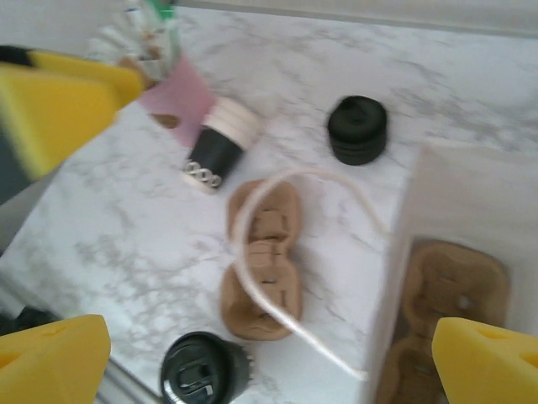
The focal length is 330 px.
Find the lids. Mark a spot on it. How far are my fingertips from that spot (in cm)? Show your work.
Where the fingertips would meet: at (270, 332), depth ~ 9.3 cm
Lids: at (357, 128), depth ~ 45.4 cm
Forward = object depth - fingertip depth = 45.4 - 9.3 = 36.1 cm
Right of the fingertips ~ 12.1 cm
Down from the fingertips ~ -14.1 cm
Distance = sqrt(forward**2 + right**2 + down**2) = sqrt(36.1**2 + 12.1**2 + (-14.1)**2) = 40.6 cm
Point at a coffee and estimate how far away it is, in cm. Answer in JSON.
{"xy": [204, 369], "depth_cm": 33.6}
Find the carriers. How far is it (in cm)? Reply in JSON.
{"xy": [266, 252], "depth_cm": 43.8}
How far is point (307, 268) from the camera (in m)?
0.468
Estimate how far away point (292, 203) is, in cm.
45.3
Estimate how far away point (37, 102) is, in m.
0.106
